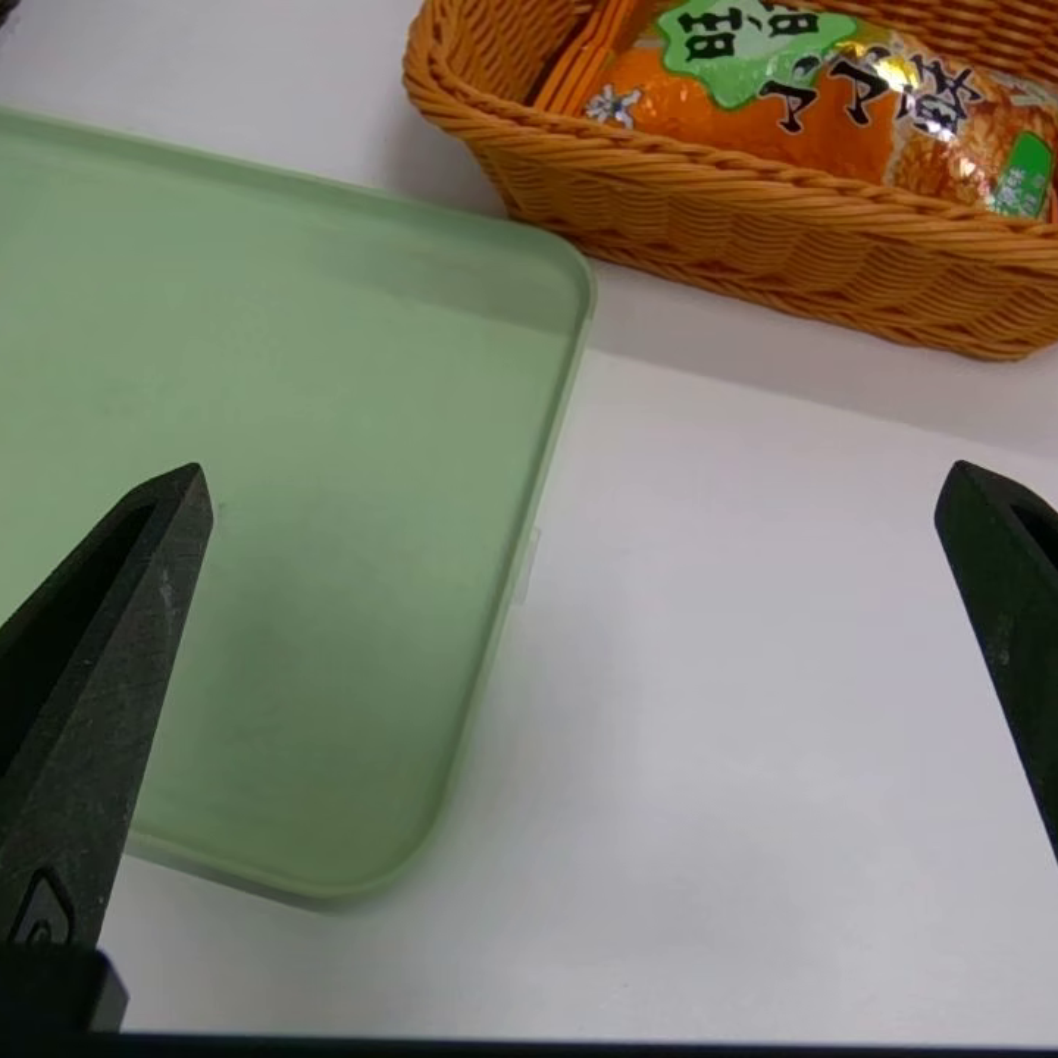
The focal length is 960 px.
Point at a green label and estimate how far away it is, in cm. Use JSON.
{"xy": [745, 46], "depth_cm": 35.9}
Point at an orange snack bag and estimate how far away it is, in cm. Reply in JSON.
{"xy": [797, 85], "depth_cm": 35.6}
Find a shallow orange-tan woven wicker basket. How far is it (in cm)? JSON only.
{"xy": [922, 269], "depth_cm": 33.4}
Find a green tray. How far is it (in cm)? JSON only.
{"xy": [300, 332], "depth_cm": 37.9}
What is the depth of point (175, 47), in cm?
46.2
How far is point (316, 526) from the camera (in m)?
0.34
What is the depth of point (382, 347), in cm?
37.7
